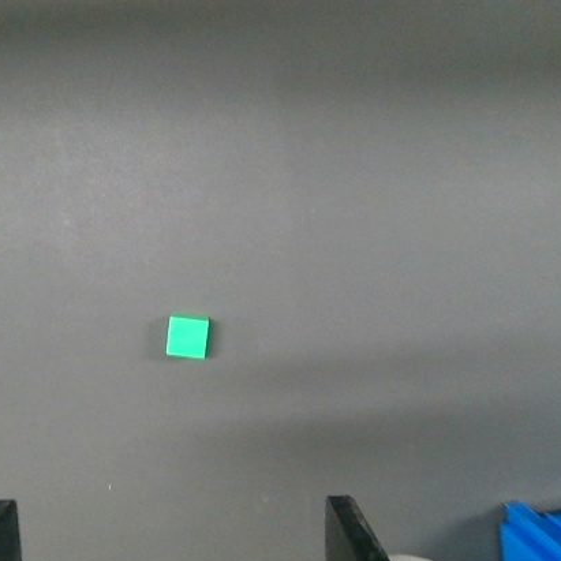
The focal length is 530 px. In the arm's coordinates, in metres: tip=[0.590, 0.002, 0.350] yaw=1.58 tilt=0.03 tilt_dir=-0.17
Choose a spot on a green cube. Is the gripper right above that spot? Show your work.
Green cube: pixel (189, 336)
Where the gripper would land: (198, 360)
Offset right in the picture ≈ -0.009 m
Offset up in the picture ≈ 0.022 m
Picture right, in the arm's axes = (cos(yaw), sin(yaw)) = (cos(1.58), sin(1.58)) = (-0.009, 1.000)
Picture up, in the arm's axes = (-sin(yaw), cos(yaw)) = (-1.000, -0.009)
Move = offset right × picture right + offset up × picture up = -0.009 × (-0.009, 1.000) + 0.022 × (-1.000, -0.009) = (-0.022, -0.009) m
Goal = tip + move = (0.590, 0.002) + (-0.022, -0.009) = (0.568, -0.007) m
Distance to move = √((-0.022)² + (-0.009)²) = 0.024 m
Lined up (within 0.02 m)? 0.024 ≥ 0.02, so no
